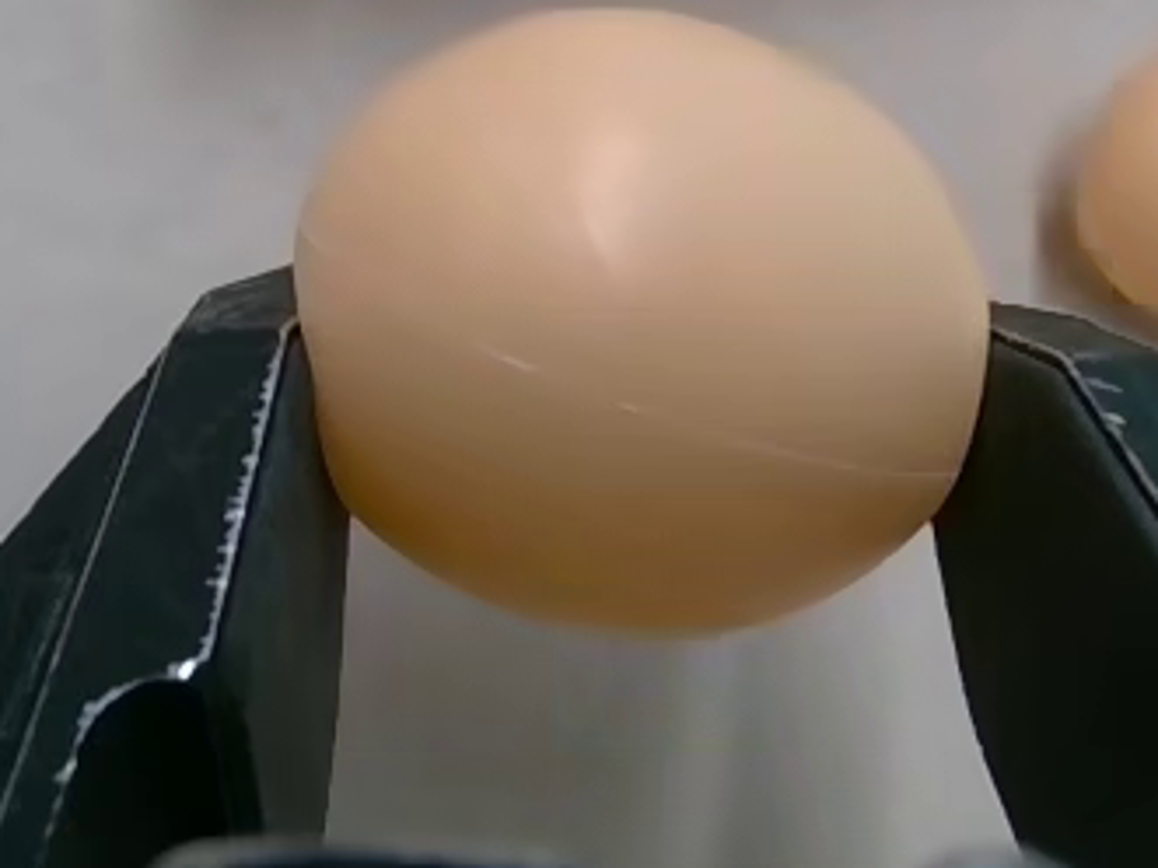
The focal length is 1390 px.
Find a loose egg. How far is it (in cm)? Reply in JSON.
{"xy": [638, 313], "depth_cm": 7.5}
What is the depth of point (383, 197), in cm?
8.0
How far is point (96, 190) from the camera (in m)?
0.126
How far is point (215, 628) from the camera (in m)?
0.061
